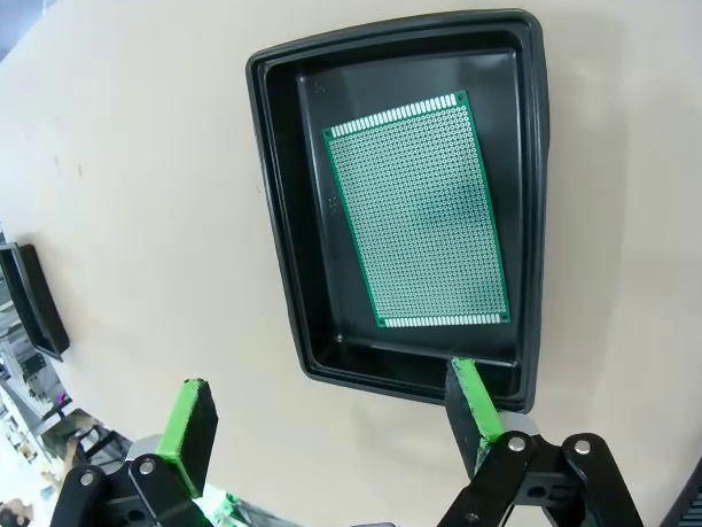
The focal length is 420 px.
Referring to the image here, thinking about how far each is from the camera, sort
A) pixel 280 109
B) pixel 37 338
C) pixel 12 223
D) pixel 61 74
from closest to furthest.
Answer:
1. pixel 280 109
2. pixel 61 74
3. pixel 12 223
4. pixel 37 338

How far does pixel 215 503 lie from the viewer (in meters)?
0.70

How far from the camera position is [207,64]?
0.23 metres

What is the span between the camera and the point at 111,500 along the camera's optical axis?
0.267 feet

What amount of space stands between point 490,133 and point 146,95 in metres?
0.24

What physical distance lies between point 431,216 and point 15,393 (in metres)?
2.57

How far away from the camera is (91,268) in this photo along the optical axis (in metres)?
0.39

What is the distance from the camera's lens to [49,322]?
0.48 m

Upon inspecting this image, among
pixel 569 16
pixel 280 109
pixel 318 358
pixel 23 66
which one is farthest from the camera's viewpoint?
pixel 23 66

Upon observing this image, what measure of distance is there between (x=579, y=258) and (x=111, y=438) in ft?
10.58

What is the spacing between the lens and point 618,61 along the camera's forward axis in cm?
14.0

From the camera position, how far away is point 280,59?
0.597 feet

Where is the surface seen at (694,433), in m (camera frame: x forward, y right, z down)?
(0.176, 0.213, 0.103)

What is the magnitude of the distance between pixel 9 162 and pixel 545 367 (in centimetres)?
65.2

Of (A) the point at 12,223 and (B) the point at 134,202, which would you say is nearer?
(B) the point at 134,202

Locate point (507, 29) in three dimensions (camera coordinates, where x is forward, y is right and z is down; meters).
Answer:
(0.136, 0.061, -0.091)

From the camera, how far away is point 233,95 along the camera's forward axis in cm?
23.3

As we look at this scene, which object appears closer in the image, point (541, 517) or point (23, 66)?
point (541, 517)

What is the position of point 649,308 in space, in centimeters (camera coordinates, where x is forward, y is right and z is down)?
(17.2, 15.2, 2.2)

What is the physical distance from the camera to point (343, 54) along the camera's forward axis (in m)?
0.18

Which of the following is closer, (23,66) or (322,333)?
(322,333)

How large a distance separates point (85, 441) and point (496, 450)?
3274 millimetres
